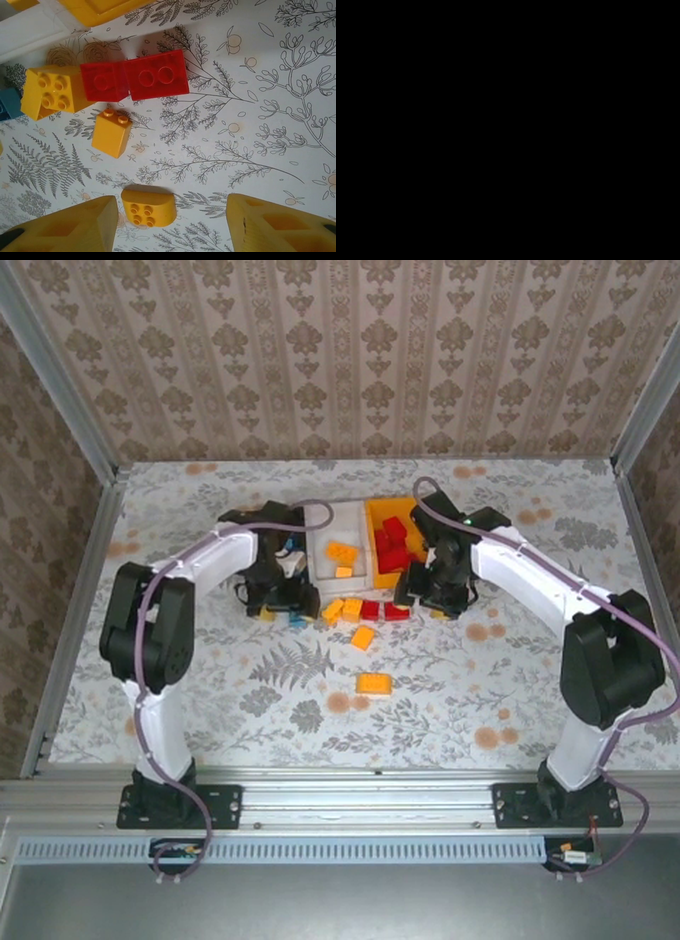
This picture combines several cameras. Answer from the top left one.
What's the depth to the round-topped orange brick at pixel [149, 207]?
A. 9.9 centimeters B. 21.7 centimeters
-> B.
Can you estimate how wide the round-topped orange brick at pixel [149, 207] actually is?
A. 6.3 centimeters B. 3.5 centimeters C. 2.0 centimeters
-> B.
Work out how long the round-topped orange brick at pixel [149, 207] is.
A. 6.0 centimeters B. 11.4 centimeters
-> A.
